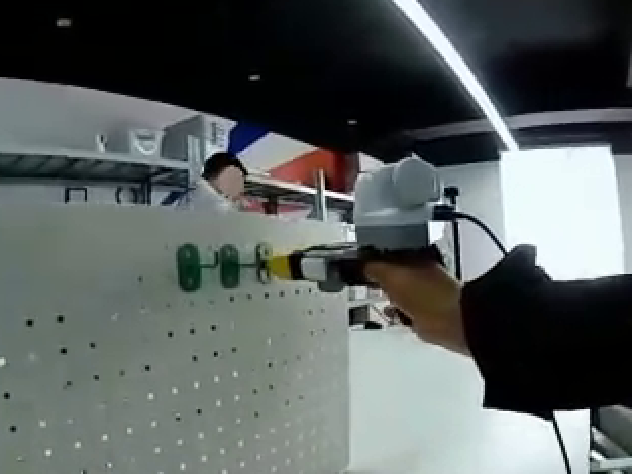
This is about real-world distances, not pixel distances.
How far are the point at (332, 202) and the point at (429, 51) from each other? Roughly is fine.
roughly 1.9 meters

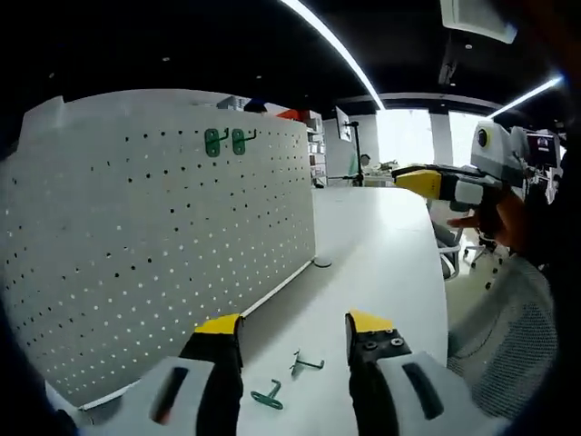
How far are the point at (324, 118) and the point at (176, 323) from each other? Roughly is fine.
roughly 6.3 meters

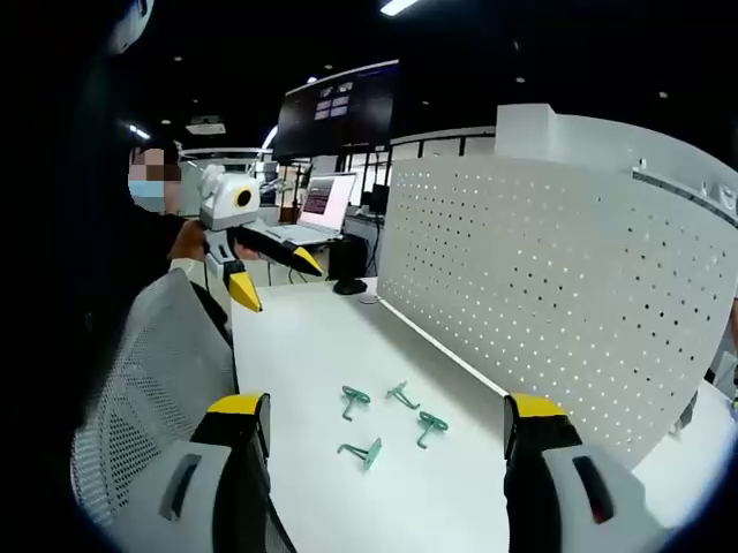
How far are the point at (496, 350) and the point at (300, 97) from each other? Roughly is fine.
roughly 1.1 meters

